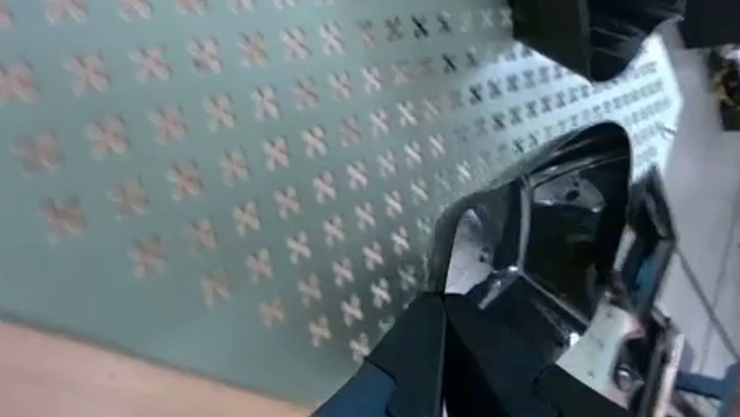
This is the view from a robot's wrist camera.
1. Estimate depth: the surface at <79, 76>.
(A) 92 millimetres
(B) 144 millimetres
A
2. Report the depth value at the surface at <266, 50>.
(A) 26 millimetres
(B) 55 millimetres
(C) 116 millimetres
(D) 13 millimetres
C
3. Next: depth of the surface at <619, 297> minus depth of the surface at <100, 343>.
(A) 160 millimetres
(B) 88 millimetres
A
4. What's the distance from my viewpoint to the surface at <542, 32>?
(A) 172 millimetres
(B) 312 millimetres
A
5. Give me the depth of the surface at <711, 123>.
(A) 3850 millimetres
(B) 11931 millimetres
(C) 6778 millimetres
A
6. Is the surface at <112, 224> less than 50 millimetres away from where the picture was taken?
(A) Yes
(B) No
B
